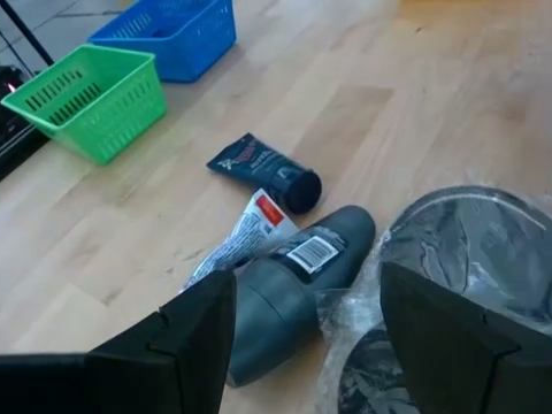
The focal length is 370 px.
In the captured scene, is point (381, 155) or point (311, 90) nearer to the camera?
point (381, 155)

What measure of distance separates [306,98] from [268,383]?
23.9 cm

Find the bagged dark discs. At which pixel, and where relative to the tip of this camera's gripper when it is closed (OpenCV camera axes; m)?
(498, 253), offset (0.086, 0.000, 0.049)

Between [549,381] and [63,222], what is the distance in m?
0.34

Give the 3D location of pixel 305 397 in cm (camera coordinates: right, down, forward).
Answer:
(1.3, 8.8, 17.0)

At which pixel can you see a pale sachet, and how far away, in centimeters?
(243,235), 21.4 centimeters

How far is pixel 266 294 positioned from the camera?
17.2cm

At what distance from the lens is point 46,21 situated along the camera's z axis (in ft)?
12.84

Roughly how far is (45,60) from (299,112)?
328.7cm

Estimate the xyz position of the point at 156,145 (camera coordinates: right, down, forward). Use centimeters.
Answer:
(-11.3, -5.8, 35.2)

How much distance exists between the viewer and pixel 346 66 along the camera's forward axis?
1.138ft

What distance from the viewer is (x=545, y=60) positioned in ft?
0.90

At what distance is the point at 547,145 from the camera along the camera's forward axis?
0.23 metres

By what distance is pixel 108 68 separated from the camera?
1.362ft

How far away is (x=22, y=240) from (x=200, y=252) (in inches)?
7.09

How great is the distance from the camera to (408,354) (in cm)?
8.7

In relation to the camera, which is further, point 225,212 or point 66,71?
point 66,71

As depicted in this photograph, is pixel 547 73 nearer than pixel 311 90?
Yes

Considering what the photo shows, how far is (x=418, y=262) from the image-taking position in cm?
16.7

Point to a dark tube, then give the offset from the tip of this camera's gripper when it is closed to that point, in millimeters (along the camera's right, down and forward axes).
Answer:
(268, 173), offset (-14, -42, 134)
